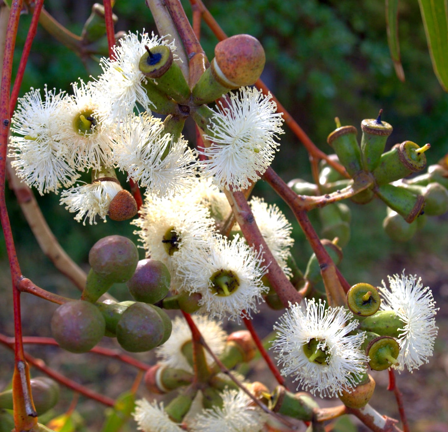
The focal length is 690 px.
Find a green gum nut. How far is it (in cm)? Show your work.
Pixel: (230, 68)
Endpoints: (194, 102), (258, 41)
Apparent size = sqrt((258 - 194)^2 + (102 - 41)^2) = 88 px
True size: about 1.8 cm
Distance = focal length * true size / apparent size = 690 * 1.8 / 88 = 14.1 cm
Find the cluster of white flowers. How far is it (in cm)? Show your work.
Pixel: (134, 137)
Endpoints: (11, 137), (281, 132)
Apparent size = sqrt((281 - 11)^2 + (137 - 132)^2) = 270 px
True size: about 6.2 cm
Distance = focal length * true size / apparent size = 690 * 6.2 / 270 = 15.8 cm
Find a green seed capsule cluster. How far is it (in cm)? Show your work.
Pixel: (113, 314)
Endpoints: (70, 351), (156, 260)
Apparent size = sqrt((156 - 70)^2 + (351 - 260)^2) = 125 px
True size: about 2.5 cm
Distance = focal length * true size / apparent size = 690 * 2.5 / 125 = 13.8 cm
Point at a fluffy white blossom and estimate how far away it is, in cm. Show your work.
Pixel: (40, 143)
Endpoints: (31, 89), (48, 191)
Apparent size = sqrt((48 - 31)^2 + (191 - 89)^2) = 103 px
True size: about 2.5 cm
Distance = focal length * true size / apparent size = 690 * 2.5 / 103 = 16.7 cm
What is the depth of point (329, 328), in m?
0.153
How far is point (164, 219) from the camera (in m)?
0.175
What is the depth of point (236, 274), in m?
0.165
